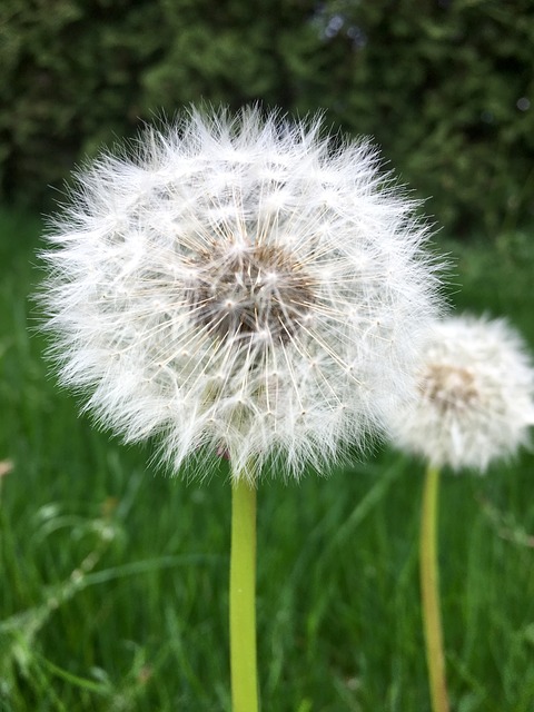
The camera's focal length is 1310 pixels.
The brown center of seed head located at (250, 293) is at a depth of 167 millimeters.
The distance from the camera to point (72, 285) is 181 millimeters.
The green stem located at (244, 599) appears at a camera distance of 157 millimeters.
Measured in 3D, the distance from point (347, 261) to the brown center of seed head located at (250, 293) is 18 millimeters.
